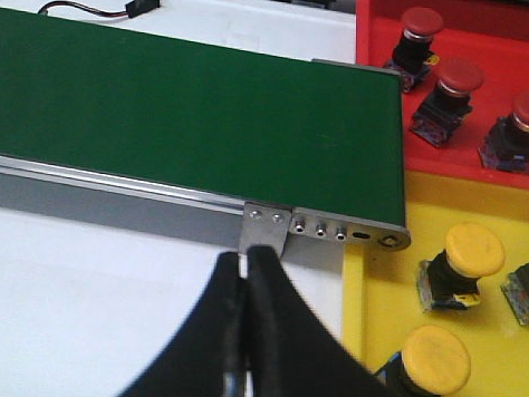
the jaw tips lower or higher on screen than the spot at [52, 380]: higher
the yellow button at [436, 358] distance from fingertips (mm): 235
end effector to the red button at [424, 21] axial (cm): 40.7
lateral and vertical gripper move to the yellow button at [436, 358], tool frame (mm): right 104; down 149
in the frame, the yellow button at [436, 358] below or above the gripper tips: below
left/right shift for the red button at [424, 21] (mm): right 159
